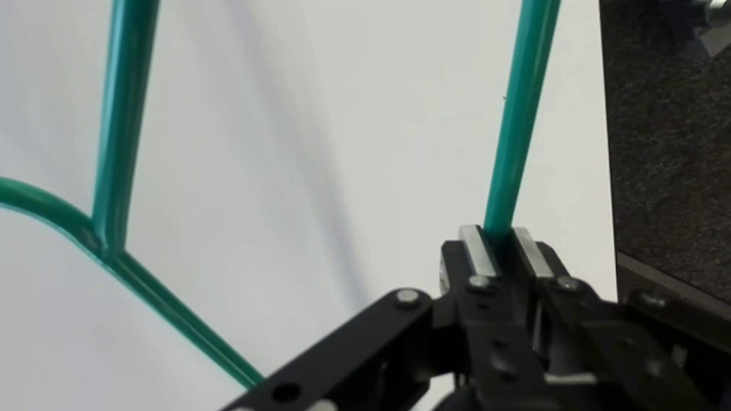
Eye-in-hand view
Estimate how far the point at 479,89 lies from the point at 58,141 in the physical scene. -> I'd say 19 centimeters.
Estimate how far the point at 597,16 lies from the point at 351,152 in the physical scene. -> I'd say 12 centimeters.
Estimate how far the point at 641,136 lies from the point at 555,288 in the physical scene. -> I'd say 101 centimeters.
Guess how far the point at 351,152 is from the lens. -> I'd estimate 23 centimeters.
Is the point at 58,141 more distant from the camera than 10 centimeters? -> yes
The point at 597,16 or the point at 641,136: which one is nearer the camera? -> The point at 597,16, it seems.
what is distance of the point at 26,147 to the camera -> Estimated at 23 centimeters.
Which object, the point at 479,89 or the point at 555,288, has more distance to the camera? -> The more distant is the point at 479,89.
